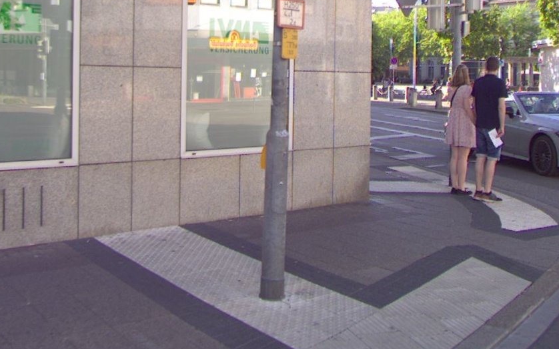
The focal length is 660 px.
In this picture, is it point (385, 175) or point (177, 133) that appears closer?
point (177, 133)

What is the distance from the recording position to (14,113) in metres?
5.43

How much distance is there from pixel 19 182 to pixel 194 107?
6.31 ft

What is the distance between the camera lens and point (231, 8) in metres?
6.74

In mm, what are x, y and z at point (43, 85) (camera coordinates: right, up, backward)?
(-2045, 731, -5538)

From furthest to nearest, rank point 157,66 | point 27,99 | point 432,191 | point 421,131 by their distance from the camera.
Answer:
point 421,131, point 432,191, point 157,66, point 27,99

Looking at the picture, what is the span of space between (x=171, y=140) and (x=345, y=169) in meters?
2.45

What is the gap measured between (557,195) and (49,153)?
272 inches

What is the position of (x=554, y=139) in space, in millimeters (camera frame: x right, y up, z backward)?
(4558, 595, -11521)

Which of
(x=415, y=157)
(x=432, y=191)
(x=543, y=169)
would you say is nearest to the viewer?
(x=432, y=191)

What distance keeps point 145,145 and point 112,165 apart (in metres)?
0.38

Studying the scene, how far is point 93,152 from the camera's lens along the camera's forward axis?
19.4 feet

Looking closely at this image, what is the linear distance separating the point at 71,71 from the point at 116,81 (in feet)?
1.46

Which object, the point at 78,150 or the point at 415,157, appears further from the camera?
the point at 415,157

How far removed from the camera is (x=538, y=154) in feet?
39.2

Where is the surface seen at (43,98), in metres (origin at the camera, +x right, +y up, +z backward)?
(-2.05, 0.63, -5.57)

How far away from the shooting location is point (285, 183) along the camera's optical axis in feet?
24.4

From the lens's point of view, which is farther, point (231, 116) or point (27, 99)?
point (231, 116)

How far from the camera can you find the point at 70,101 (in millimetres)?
5764

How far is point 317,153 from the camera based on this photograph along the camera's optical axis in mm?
7692

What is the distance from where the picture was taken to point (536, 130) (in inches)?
471

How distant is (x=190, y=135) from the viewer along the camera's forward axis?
264 inches

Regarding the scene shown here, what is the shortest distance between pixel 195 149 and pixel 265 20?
63.7 inches
